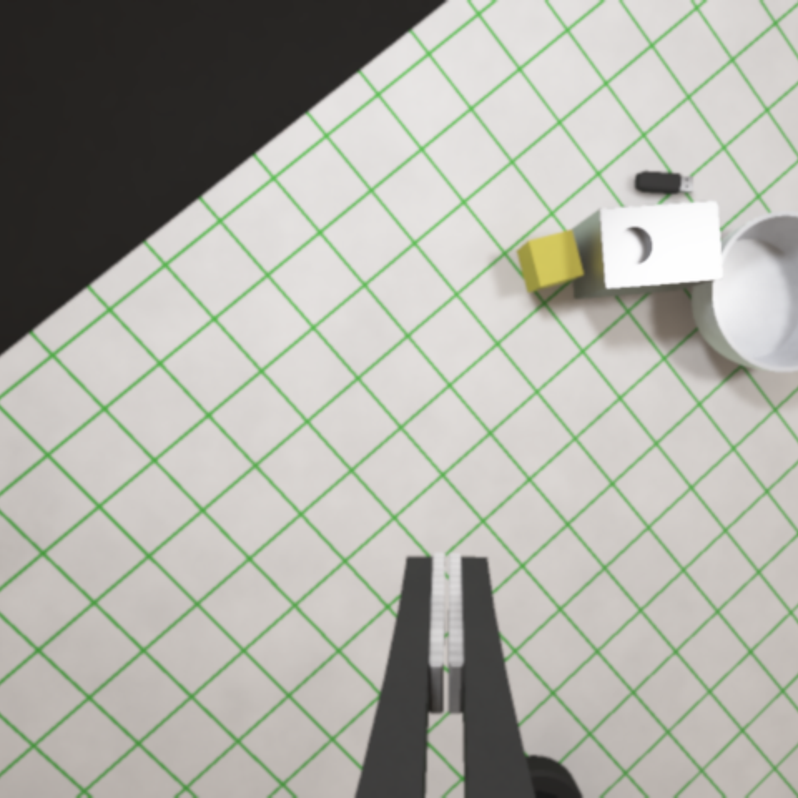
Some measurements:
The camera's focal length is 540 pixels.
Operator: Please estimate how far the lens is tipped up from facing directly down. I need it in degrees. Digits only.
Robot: 4
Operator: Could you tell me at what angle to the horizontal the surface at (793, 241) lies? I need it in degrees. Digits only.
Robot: 74
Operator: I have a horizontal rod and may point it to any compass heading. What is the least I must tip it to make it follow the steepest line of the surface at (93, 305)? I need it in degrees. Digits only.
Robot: 0
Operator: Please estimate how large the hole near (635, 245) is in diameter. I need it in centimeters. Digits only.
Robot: 2.7
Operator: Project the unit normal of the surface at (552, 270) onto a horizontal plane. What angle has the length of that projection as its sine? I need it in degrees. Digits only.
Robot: 0
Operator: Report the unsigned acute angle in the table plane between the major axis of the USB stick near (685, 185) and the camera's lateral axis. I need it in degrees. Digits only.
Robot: 0
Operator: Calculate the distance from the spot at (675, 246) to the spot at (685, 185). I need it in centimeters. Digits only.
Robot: 9.0
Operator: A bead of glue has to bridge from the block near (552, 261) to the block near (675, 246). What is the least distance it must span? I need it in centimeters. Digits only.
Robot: 0.4
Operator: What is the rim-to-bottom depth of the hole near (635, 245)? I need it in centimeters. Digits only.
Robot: 0.9
